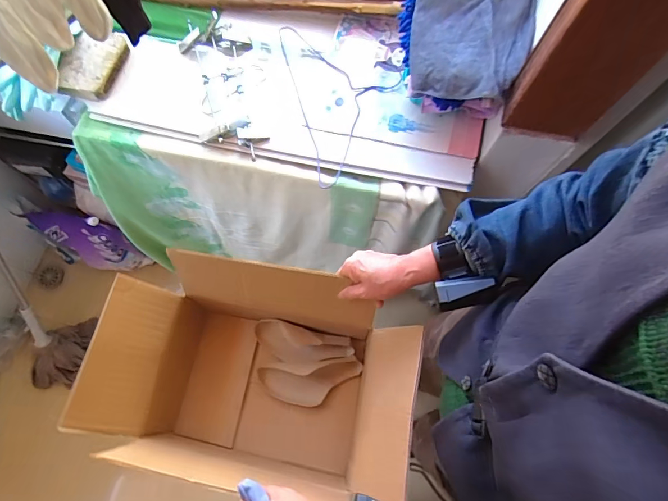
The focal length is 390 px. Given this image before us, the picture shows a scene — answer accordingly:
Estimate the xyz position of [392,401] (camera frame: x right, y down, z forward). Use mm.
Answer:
(77, 208, 542)

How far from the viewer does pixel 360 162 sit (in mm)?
715

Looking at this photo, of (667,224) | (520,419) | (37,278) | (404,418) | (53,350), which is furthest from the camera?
(37,278)

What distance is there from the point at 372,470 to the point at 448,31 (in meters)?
0.667

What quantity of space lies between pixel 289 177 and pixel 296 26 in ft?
1.185

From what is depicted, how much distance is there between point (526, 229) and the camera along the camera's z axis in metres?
0.453

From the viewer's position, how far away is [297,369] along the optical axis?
0.712 meters

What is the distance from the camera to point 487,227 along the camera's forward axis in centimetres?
47.7

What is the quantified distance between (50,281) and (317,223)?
1.309m

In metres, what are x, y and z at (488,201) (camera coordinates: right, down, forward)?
(0.195, -0.062, 0.519)

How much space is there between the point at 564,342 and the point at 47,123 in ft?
4.032

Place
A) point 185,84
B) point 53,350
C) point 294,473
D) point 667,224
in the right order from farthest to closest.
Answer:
1. point 53,350
2. point 185,84
3. point 294,473
4. point 667,224

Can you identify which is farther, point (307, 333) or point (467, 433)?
point (307, 333)

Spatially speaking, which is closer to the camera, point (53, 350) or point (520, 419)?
point (520, 419)

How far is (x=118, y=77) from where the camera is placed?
29.99 inches

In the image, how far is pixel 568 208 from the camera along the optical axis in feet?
1.402

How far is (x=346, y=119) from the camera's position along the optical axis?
743mm

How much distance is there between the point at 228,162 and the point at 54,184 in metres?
0.930

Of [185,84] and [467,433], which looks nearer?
[467,433]

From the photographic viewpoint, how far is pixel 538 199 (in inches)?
18.15

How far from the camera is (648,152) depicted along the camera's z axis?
33.4 cm

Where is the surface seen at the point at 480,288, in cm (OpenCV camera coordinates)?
(17.0, 4.5, 47.8)

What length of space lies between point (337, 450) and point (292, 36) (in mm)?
842
